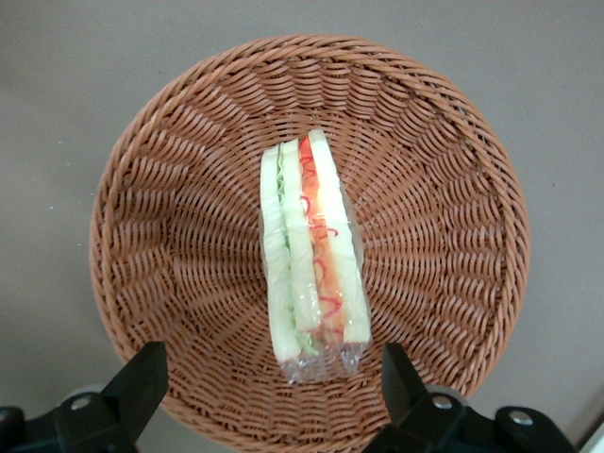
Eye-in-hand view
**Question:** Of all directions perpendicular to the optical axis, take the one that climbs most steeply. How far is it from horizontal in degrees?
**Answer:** About 7 deg

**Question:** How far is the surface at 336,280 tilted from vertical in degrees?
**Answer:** About 55 deg

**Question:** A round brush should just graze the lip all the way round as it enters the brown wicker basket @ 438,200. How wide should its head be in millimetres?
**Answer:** About 271 millimetres

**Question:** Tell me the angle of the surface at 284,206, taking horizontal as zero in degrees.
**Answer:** About 42 deg

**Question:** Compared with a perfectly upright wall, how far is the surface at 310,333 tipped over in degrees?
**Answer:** About 73 deg

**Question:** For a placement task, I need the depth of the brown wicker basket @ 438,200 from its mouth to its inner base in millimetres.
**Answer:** About 45 millimetres

